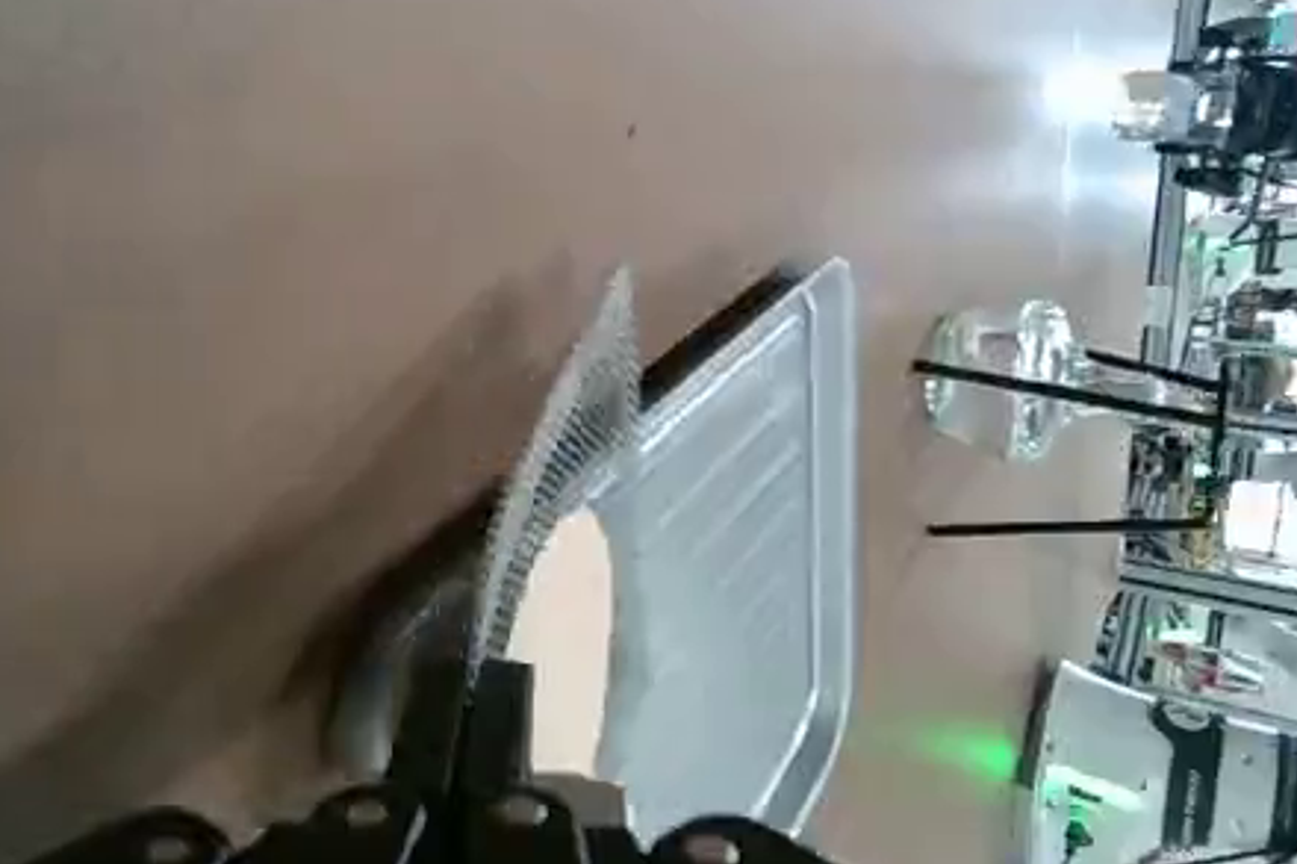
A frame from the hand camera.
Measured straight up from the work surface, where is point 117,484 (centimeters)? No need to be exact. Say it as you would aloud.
Zero centimetres
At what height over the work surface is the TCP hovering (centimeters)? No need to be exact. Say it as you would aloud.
Four centimetres
